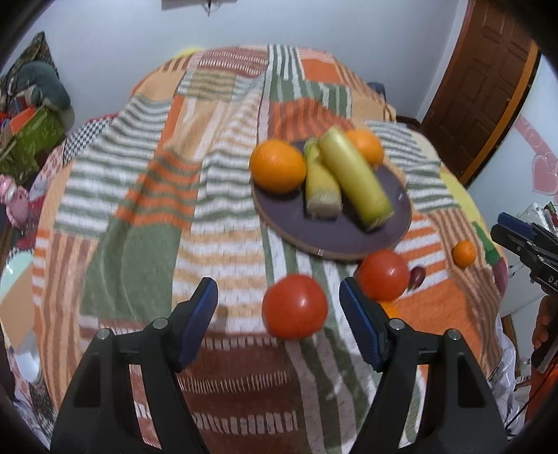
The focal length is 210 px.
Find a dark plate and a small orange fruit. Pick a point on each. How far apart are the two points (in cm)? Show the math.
Dark plate: at (340, 238), depth ≈ 21.1 cm
Small orange fruit: at (278, 167), depth ≈ 20.5 cm
Difference in the image plane ≈ 9.4 cm
Depth difference = 21.1 − 20.5 = 0.6 cm
Total distance = √(difference in the image plane² + depth difference²) = √(9.4² + 0.6²) = 9.4 cm
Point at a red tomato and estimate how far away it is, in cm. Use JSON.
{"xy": [293, 305], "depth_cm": 13.4}
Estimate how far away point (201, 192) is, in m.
0.235
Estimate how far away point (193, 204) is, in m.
0.230
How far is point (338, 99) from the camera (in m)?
0.413
